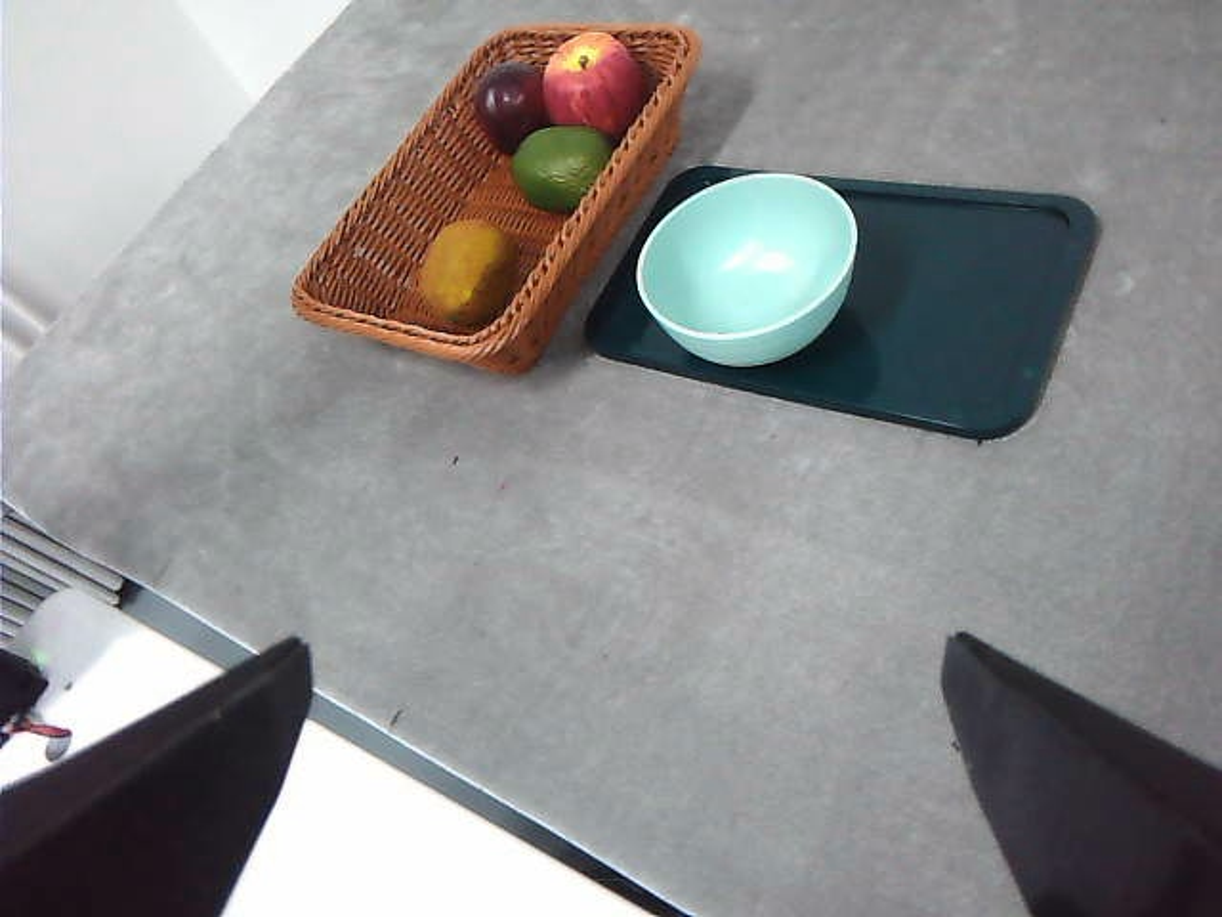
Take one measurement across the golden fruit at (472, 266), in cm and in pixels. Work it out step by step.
Real span ≈ 7.0 cm
Edge pixels: (439, 319), (497, 227)
Span in the image = √((497 - 439)² + (319 - 227)²) = 109 px
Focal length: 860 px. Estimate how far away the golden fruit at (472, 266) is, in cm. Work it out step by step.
Depth = focal length × real span / span in the image = 860 × 7.0 / 109 = 55.2 cm
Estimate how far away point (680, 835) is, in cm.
37.7
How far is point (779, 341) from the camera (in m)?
0.445
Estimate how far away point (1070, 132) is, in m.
0.514
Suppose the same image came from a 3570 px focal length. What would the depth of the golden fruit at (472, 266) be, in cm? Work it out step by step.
Depth = focal length × real span / span in the image = 3570 × 7.0 / 109 = 229.3 cm
